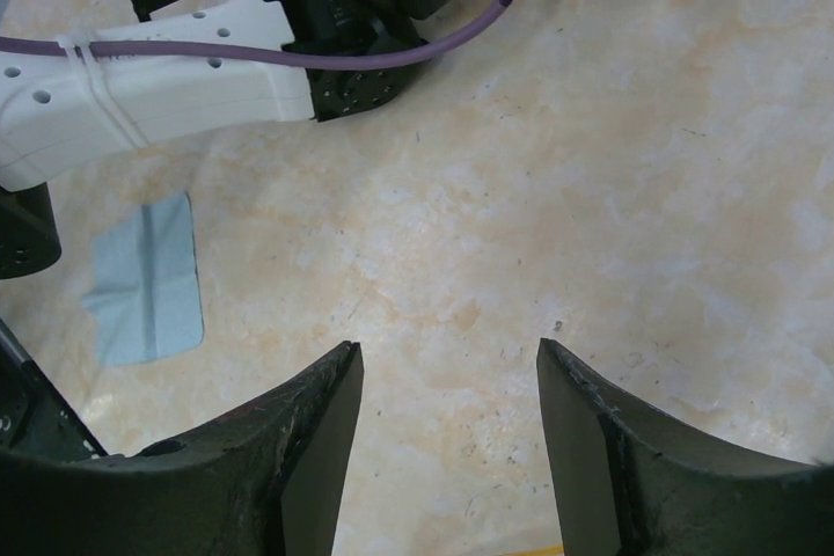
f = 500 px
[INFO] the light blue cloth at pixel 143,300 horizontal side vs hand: left
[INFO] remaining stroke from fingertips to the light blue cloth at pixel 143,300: 18.3 cm
